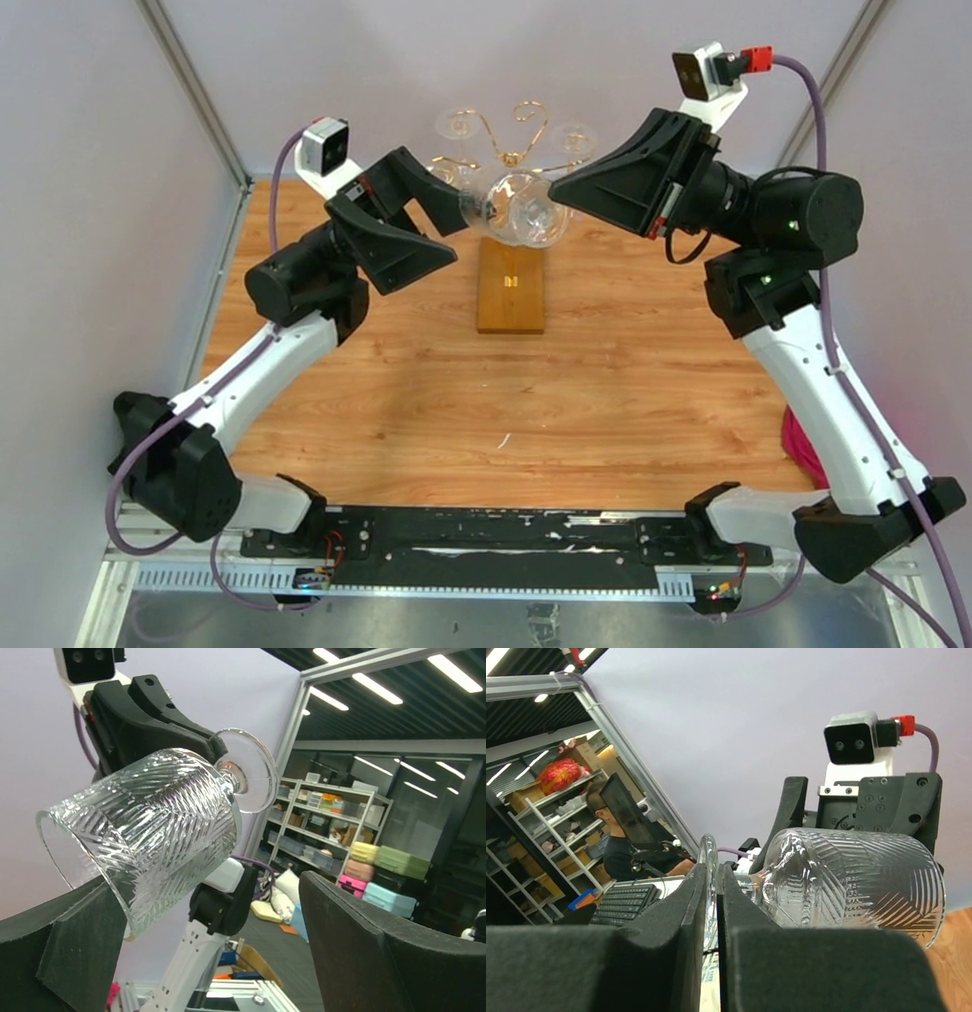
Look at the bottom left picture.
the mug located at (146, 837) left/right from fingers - Left: 2.5 centimetres.
